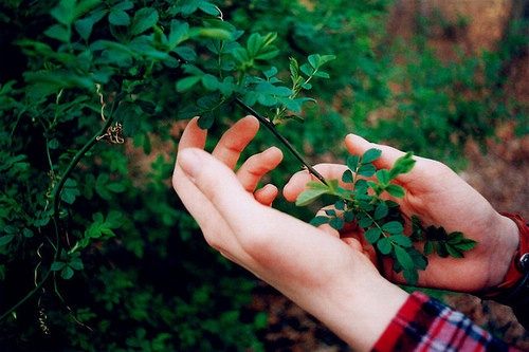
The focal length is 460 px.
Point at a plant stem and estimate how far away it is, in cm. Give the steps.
Location: (281, 140)
Endpoints: (235, 98), (326, 183)
Size in the image = √((326 - 235)² + (183 - 98)²) = 125 px
Physical size ≈ 9.2 cm
Depth = focal length × physical size / size in the image = 460 × 9.2 / 125 = 33.9 cm
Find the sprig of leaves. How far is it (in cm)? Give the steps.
Location: (381, 215)
Endpoints: (309, 183), (461, 257)
Size in the image = √((461 - 309)² + (257 - 183)²) = 169 px
Physical size ≈ 12.9 cm
Depth = focal length × physical size / size in the image = 460 × 12.9 / 169 = 35.1 cm
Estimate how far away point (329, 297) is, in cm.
34.0
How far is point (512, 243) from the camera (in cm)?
45.5
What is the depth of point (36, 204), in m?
0.40
